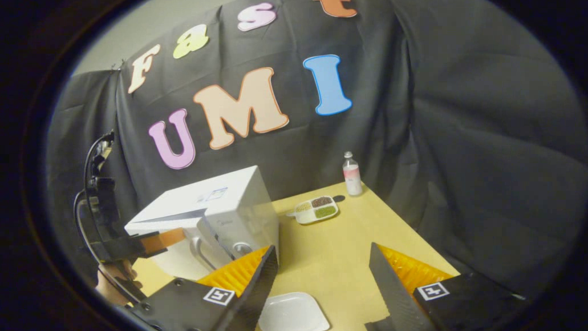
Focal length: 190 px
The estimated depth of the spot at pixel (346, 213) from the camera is 579 mm.
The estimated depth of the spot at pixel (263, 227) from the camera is 437 mm.
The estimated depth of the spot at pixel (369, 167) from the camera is 815 mm.
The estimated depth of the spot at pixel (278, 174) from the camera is 819 mm.
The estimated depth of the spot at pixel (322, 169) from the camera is 817 mm.
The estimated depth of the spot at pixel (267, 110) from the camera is 735 mm.
